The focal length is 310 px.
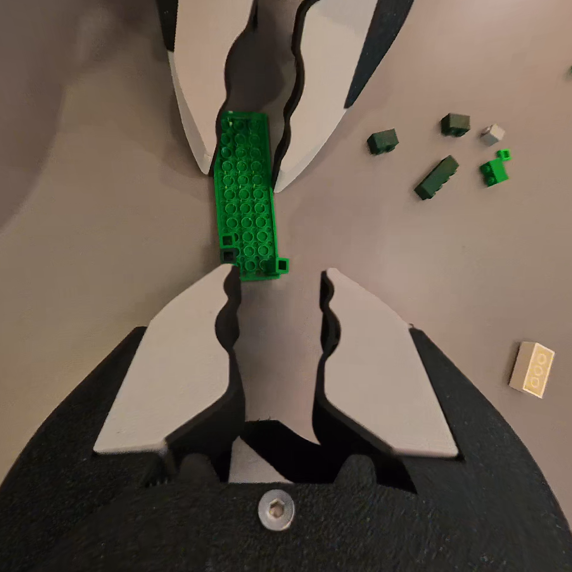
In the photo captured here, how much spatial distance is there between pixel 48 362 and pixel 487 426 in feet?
0.593

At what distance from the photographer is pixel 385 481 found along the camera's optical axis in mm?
65

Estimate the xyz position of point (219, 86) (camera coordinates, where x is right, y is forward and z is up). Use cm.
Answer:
(-2.9, 13.8, 8.6)

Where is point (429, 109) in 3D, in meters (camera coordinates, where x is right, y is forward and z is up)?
(0.097, 0.218, 0.119)

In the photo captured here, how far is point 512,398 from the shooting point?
210 mm

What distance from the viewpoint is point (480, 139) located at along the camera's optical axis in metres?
0.226

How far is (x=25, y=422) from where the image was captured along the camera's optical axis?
5.70 inches

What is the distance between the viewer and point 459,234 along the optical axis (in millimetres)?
214

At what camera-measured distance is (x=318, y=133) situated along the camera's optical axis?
0.154 metres

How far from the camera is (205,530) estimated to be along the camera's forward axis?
4.6cm

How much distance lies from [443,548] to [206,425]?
0.046 meters

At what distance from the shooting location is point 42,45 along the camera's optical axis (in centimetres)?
16.5

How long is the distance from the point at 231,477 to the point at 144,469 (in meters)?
0.127

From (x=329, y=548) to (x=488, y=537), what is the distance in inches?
1.04

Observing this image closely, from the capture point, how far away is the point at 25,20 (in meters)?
0.165

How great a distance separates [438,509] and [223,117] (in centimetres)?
19.4

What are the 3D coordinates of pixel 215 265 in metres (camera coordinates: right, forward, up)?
(-0.040, 0.175, 0.011)
